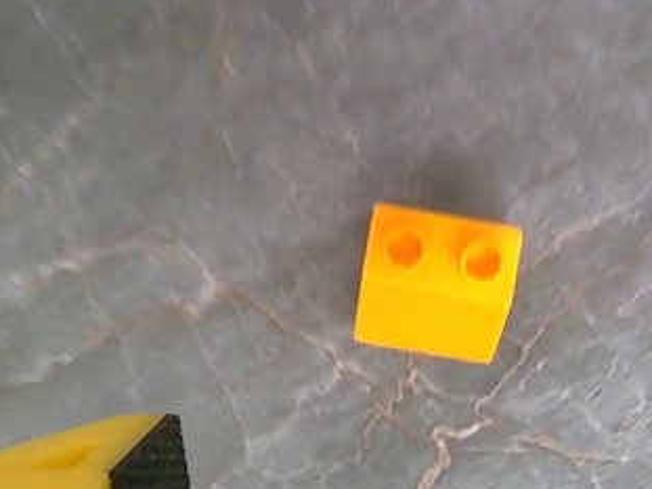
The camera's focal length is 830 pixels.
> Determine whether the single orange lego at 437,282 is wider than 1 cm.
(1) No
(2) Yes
2
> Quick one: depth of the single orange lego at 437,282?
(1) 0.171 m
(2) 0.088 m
1
